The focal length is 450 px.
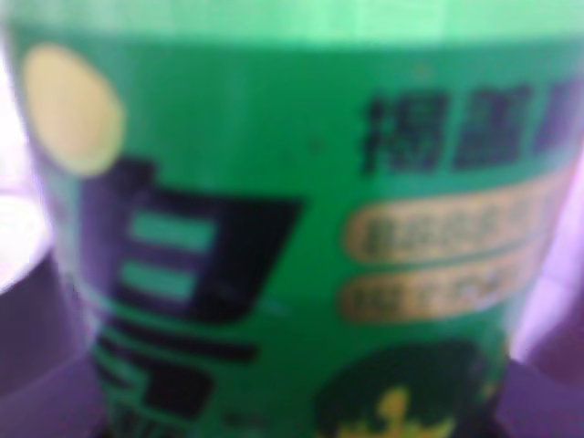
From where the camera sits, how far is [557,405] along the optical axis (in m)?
0.060

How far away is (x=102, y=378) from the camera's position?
0.228 feet

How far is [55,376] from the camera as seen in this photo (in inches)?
2.80

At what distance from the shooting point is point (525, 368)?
0.072 metres

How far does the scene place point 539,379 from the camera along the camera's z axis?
0.224ft

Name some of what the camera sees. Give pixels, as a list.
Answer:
- sprite label (301, 255)

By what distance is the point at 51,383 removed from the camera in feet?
0.225
